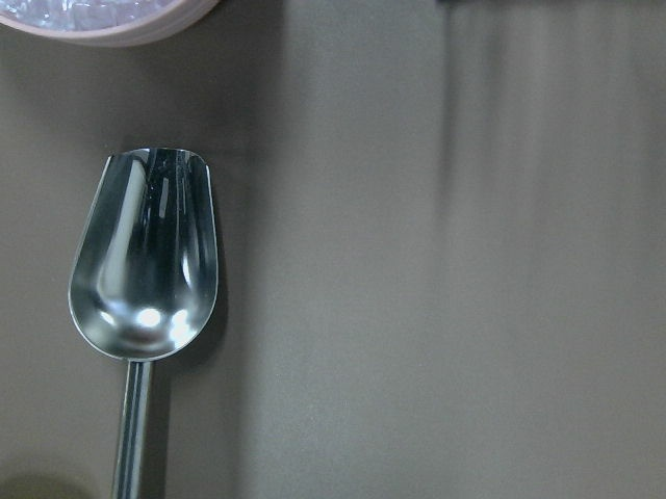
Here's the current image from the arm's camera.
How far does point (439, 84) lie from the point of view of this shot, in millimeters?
About 345 mm.
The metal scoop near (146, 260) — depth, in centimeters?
About 32.8 cm.
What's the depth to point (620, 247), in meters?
About 0.352 m.
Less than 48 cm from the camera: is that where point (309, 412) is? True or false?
True.
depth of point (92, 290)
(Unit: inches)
About 12.5 in.
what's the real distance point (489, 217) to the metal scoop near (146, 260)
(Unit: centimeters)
About 24.4 cm.
